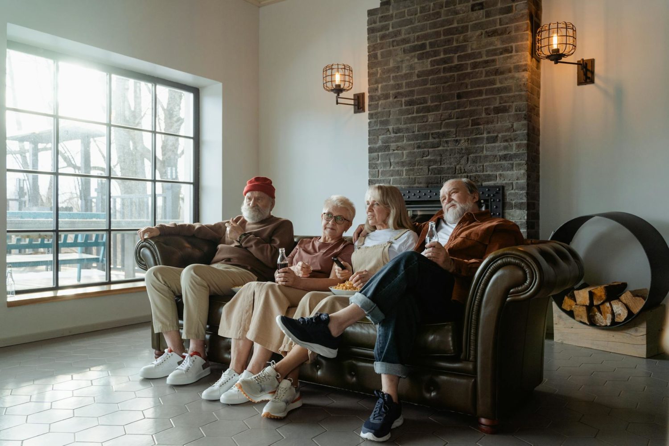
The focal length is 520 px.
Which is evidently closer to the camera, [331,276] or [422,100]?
[331,276]

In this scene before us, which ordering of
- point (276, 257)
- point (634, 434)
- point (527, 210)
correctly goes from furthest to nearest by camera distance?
point (527, 210) → point (276, 257) → point (634, 434)

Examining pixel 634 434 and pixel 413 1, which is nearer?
pixel 634 434

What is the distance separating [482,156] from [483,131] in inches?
8.0

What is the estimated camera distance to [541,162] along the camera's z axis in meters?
4.28

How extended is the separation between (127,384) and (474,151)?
3.06 m

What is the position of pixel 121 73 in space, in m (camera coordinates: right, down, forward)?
(-1.94, -1.36, 4.75)

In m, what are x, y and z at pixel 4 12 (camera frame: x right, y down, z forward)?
(-2.33, -1.48, 3.68)

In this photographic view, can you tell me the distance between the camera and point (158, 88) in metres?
5.15

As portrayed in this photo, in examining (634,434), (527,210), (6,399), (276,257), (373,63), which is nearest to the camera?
(634,434)

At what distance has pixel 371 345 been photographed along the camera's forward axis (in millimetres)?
2391

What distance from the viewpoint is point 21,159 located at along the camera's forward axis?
407cm

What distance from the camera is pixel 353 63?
519cm

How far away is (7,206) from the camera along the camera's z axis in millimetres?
3918

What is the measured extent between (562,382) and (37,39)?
4.37 meters

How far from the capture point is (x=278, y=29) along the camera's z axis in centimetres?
574

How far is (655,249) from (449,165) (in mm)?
1633

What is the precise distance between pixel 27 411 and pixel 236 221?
1.67 m

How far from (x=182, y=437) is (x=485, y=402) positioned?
1.23 metres

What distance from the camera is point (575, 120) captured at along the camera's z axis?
4.12 m

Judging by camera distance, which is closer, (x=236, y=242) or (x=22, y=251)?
(x=236, y=242)

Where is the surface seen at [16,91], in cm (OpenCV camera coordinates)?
(-247, -102, 404)

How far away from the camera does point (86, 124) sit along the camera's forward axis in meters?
4.52
